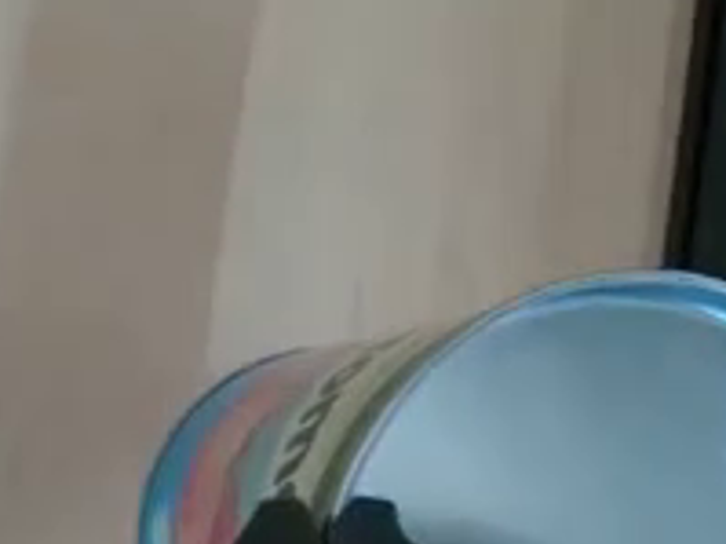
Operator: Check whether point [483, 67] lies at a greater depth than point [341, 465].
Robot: Yes
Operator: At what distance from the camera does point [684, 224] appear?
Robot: 286 mm
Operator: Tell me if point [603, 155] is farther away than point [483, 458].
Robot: Yes
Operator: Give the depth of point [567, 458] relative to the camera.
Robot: 124 mm
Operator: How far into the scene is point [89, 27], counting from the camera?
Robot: 254 mm
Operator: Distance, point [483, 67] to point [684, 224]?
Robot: 59 mm
